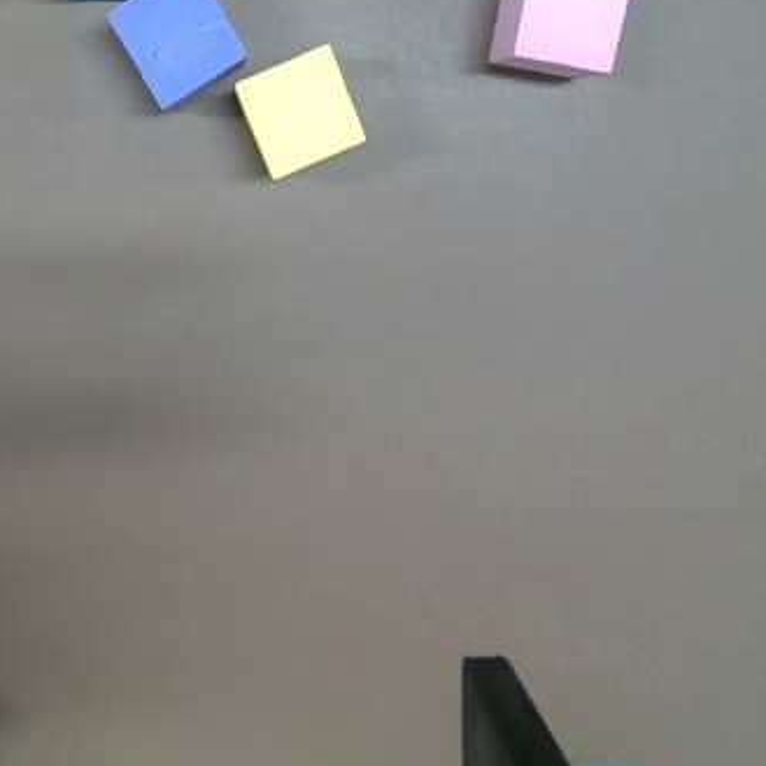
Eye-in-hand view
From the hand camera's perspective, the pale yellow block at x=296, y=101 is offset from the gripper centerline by 159mm up.
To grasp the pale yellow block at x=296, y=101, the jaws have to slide right.
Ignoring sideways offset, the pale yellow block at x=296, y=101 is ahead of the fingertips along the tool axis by 389mm.
